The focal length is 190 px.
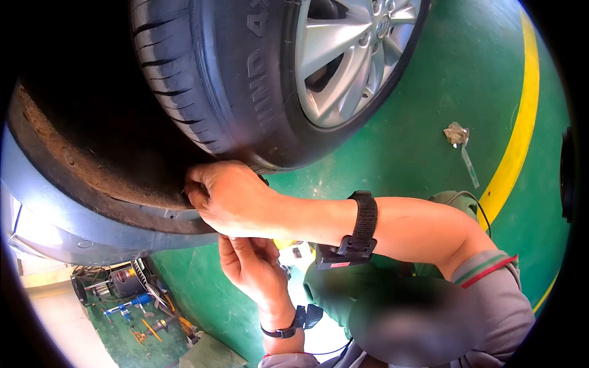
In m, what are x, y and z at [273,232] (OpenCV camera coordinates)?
(-0.013, 0.052, 0.165)

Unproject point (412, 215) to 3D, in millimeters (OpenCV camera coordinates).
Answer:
(122, 39, 152)

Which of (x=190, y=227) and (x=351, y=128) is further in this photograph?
(x=351, y=128)

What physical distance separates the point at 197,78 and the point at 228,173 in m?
0.102

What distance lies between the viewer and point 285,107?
183 mm

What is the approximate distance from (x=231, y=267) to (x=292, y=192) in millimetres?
520

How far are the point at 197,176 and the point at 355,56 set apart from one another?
0.980ft

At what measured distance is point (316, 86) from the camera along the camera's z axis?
29.7cm

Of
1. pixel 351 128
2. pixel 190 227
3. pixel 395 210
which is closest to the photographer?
pixel 395 210

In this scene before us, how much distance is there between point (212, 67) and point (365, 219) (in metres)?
0.172

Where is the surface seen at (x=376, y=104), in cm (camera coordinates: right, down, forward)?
(25.0, -20.1, 46.5)

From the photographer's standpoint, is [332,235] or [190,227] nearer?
[332,235]

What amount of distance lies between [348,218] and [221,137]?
13.9 cm

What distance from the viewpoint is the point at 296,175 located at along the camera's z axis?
0.696 meters

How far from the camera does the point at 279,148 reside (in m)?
0.231

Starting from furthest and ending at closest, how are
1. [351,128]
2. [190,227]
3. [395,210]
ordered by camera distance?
[351,128]
[190,227]
[395,210]

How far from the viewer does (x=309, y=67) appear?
7.25 inches

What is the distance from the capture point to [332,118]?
1.170ft

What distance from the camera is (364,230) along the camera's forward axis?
0.515ft

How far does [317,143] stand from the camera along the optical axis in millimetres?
337

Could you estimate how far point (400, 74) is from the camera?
43.8cm

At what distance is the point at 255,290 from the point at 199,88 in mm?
225
